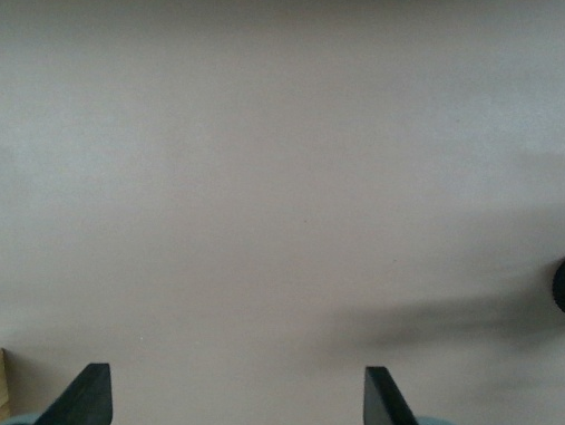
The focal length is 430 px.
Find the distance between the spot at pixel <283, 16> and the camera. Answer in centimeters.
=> 55.7 centimeters
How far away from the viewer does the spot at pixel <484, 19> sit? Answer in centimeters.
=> 56.3 centimeters
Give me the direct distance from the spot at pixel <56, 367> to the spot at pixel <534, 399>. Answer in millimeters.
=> 655 millimeters
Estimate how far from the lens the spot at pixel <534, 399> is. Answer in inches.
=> 23.2 inches
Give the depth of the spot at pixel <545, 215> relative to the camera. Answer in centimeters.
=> 57.8 centimeters
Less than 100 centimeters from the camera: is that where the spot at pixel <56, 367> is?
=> yes
